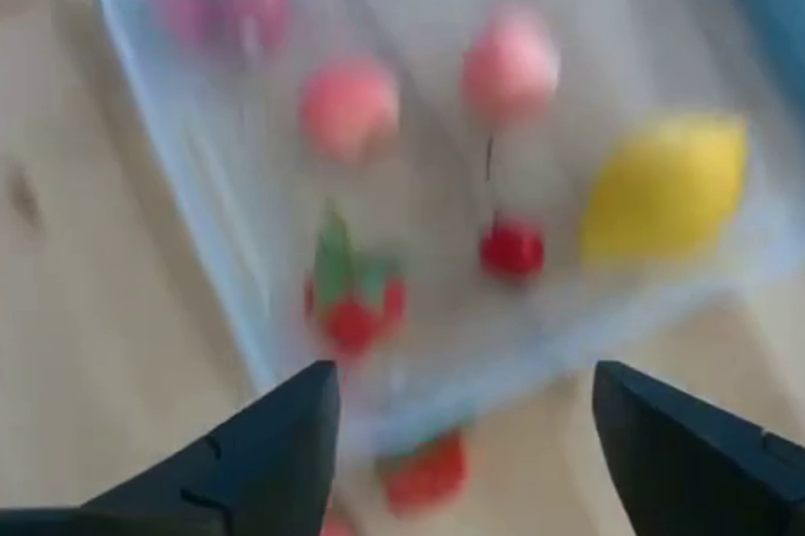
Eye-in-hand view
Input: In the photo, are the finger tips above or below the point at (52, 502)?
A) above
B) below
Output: A
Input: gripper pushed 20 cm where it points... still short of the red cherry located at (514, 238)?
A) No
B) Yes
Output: A
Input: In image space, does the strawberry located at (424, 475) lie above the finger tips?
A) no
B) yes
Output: A
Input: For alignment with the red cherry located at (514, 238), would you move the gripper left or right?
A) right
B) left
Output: A
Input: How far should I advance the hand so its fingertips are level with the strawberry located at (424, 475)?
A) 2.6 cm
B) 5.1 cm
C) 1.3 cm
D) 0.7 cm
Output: B
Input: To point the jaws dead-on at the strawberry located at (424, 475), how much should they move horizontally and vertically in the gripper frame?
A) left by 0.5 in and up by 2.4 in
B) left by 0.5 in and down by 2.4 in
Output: B
